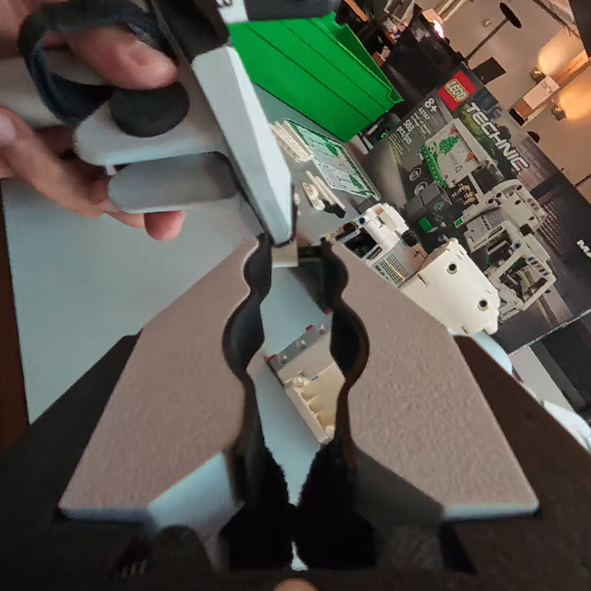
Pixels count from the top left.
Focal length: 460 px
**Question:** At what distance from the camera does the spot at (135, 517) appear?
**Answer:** Approx. 6 cm

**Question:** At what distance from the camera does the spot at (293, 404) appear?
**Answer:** Approx. 26 cm

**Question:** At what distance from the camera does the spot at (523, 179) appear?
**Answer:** Approx. 56 cm

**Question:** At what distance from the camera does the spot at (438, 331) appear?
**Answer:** Approx. 10 cm

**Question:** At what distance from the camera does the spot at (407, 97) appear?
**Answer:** Approx. 182 cm

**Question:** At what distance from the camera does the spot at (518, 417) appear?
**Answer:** Approx. 8 cm

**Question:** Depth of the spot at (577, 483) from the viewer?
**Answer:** Approx. 7 cm

